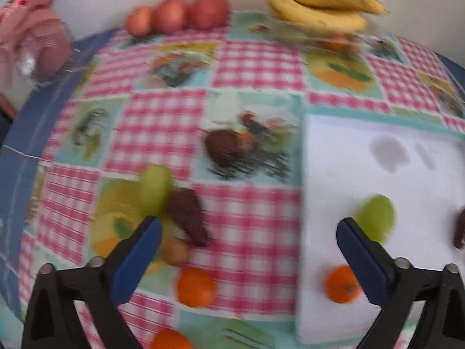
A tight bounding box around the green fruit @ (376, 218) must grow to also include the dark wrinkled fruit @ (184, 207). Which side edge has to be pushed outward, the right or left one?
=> left
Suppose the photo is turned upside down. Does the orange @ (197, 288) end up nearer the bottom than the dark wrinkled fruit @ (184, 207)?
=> no
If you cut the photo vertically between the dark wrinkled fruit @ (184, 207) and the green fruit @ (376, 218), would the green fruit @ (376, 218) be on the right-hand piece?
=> yes
